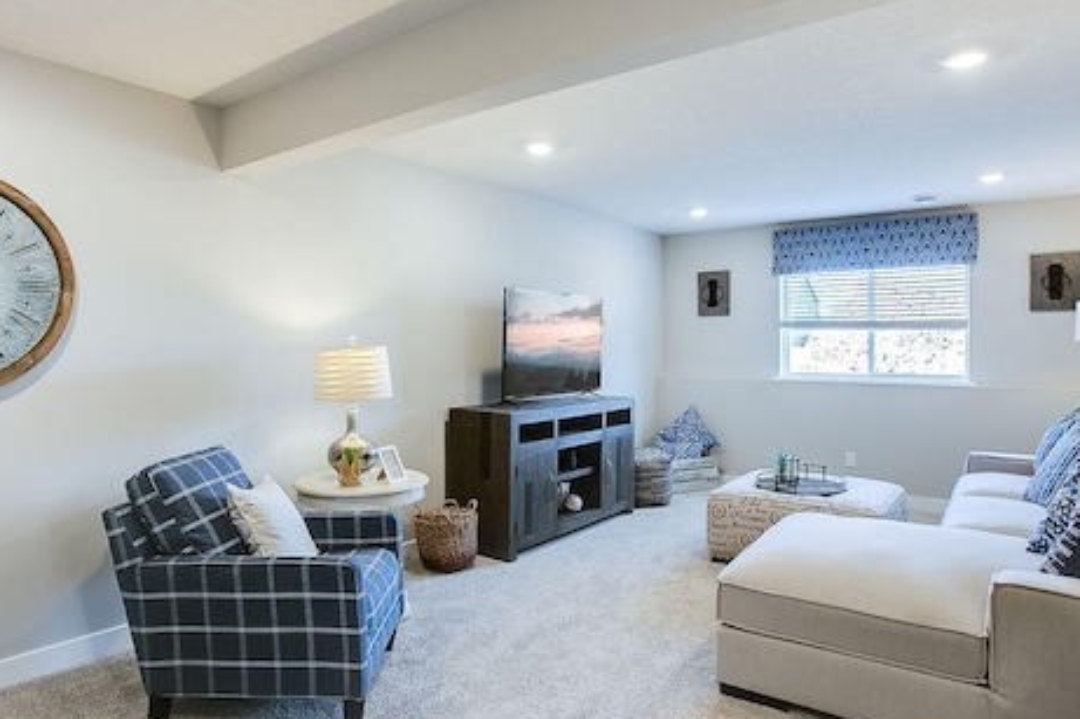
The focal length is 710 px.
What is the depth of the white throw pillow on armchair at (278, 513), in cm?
248.8
